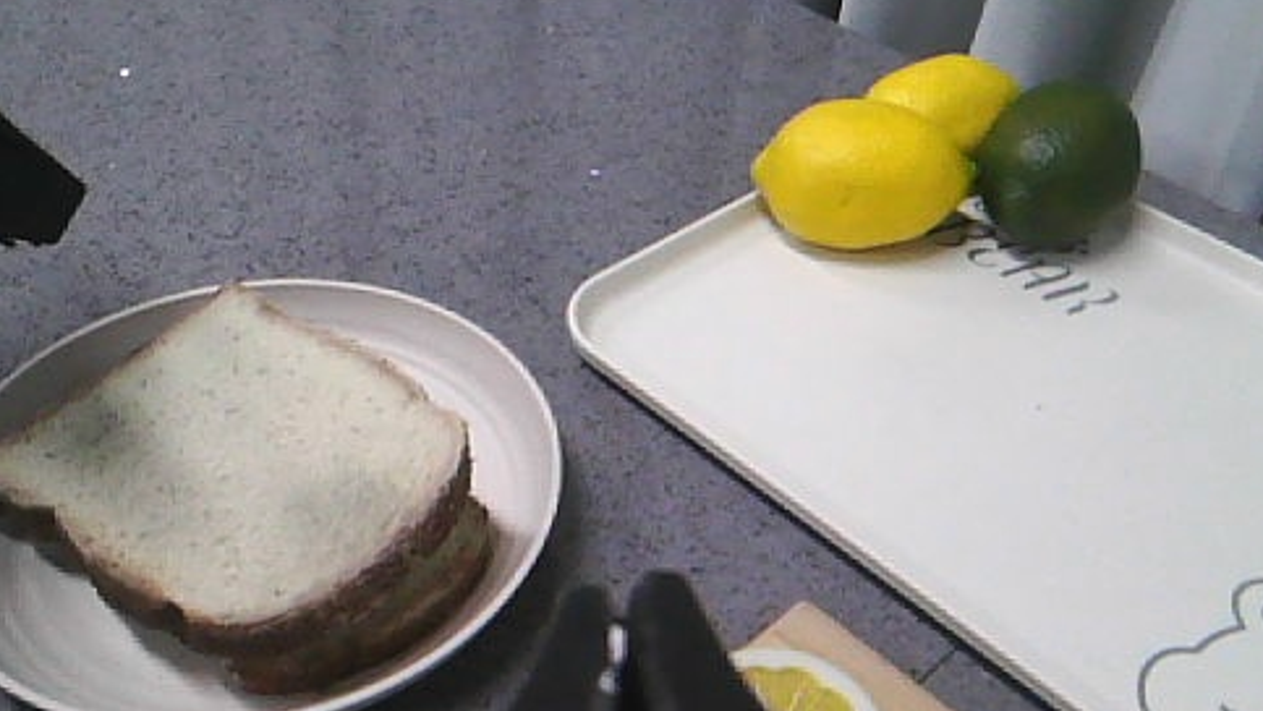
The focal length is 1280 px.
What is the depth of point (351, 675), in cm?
38.2
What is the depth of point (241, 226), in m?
0.568
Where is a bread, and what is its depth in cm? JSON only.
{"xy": [260, 490], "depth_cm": 38.8}
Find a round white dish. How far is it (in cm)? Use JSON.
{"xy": [32, 626], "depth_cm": 40.1}
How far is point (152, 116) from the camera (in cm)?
63.1
